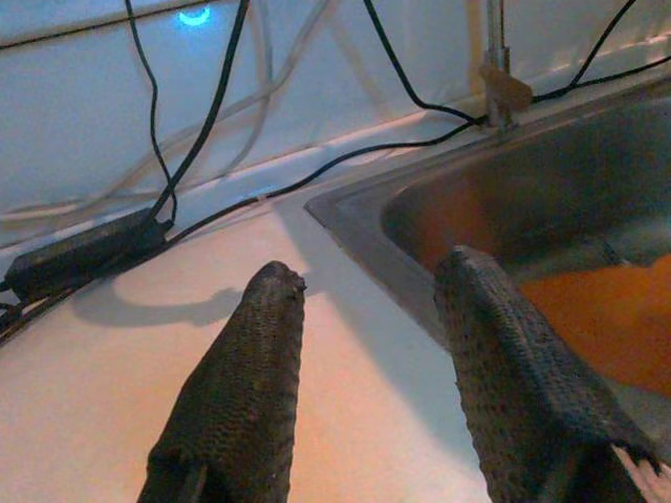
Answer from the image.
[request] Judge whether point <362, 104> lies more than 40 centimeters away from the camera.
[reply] Yes
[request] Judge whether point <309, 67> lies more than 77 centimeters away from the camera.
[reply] No
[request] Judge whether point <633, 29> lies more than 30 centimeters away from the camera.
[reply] Yes
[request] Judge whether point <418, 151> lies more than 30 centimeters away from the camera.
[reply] Yes
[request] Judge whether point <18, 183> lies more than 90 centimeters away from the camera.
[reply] No
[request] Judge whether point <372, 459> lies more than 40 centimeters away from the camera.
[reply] No
